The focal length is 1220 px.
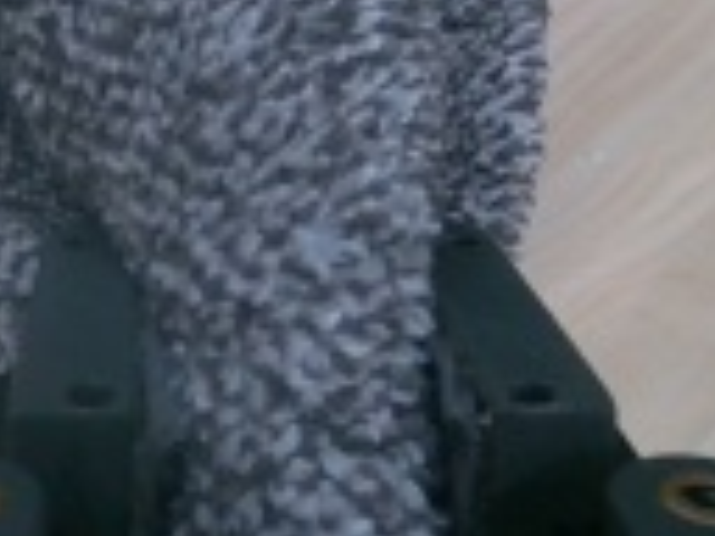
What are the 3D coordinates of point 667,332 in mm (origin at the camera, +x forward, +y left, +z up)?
(234, -55, -12)

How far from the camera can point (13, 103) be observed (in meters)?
0.10

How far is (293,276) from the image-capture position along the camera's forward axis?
8.8cm

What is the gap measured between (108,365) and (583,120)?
0.628ft

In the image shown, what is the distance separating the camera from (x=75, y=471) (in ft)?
0.25

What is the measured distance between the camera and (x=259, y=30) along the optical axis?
0.302 feet

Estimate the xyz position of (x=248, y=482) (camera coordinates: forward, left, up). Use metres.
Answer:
(0.083, 0.008, -0.015)

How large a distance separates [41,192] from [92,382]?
0.124ft

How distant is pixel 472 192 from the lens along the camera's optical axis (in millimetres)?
120

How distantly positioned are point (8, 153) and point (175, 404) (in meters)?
0.04

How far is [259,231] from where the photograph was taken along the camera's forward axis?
0.09 meters

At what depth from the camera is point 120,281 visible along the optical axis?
0.305ft

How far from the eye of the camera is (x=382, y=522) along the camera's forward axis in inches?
3.26

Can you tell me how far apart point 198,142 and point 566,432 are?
3.4 centimetres

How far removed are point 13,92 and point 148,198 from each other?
2.0 cm

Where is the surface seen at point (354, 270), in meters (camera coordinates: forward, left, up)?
(0.089, 0.001, 0.000)

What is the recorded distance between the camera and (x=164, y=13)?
0.304 feet

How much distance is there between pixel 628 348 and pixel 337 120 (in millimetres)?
150
